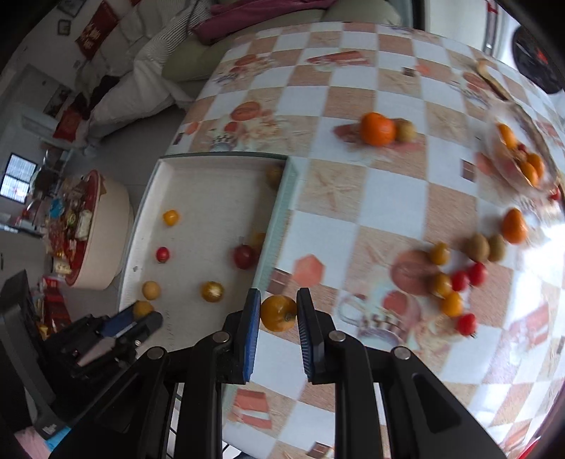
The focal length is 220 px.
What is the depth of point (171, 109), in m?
1.31
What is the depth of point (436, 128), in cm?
17.9
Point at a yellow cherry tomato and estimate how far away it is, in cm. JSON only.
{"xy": [278, 313], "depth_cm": 11.4}
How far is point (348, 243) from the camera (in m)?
0.20
